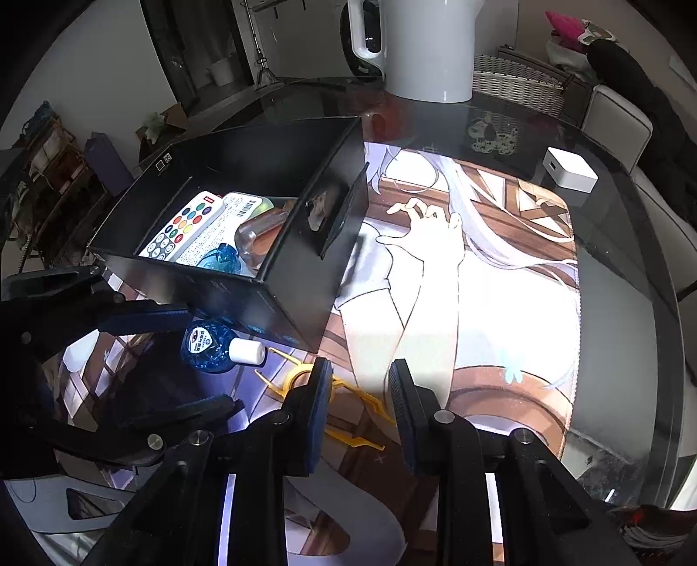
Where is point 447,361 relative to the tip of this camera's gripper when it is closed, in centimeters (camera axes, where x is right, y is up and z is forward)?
(4.5, 0.5, 0.6)

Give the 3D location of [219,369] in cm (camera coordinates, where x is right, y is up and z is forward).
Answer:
(-8.2, -3.9, 13.6)

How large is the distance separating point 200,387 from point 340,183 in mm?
144

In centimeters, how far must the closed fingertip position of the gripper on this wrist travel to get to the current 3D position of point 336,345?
2.5

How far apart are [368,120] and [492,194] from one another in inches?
7.36

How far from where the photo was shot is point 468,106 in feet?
0.971

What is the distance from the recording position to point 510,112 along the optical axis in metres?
0.291

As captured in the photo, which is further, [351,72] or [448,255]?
[351,72]

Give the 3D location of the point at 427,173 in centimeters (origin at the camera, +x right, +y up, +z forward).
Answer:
(5.7, 11.1, 20.8)

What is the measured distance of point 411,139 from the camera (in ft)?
0.802

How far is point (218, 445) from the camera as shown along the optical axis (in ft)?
0.222

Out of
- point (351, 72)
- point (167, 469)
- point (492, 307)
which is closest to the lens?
point (167, 469)

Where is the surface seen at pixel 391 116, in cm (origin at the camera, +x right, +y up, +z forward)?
(3.9, 23.7, 28.0)

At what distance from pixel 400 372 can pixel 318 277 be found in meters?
0.058

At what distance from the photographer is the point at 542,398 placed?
11.8 cm

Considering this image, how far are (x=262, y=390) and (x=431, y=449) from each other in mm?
100

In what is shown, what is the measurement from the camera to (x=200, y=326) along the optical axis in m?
0.138

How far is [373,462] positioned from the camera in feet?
0.377

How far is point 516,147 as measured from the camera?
9.26 inches

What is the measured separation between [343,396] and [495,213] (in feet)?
0.561

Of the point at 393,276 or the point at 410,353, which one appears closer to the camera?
the point at 410,353

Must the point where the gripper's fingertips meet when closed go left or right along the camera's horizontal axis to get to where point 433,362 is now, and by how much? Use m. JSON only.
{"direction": "right", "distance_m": 0.037}

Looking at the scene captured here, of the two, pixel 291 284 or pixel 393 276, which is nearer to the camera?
pixel 291 284

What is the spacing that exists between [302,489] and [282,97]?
1.837ft

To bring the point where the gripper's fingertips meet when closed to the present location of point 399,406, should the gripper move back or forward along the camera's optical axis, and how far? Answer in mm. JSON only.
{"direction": "back", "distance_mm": 33}

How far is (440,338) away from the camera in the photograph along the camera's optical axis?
142mm

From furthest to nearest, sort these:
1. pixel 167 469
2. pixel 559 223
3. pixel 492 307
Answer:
1. pixel 559 223
2. pixel 492 307
3. pixel 167 469
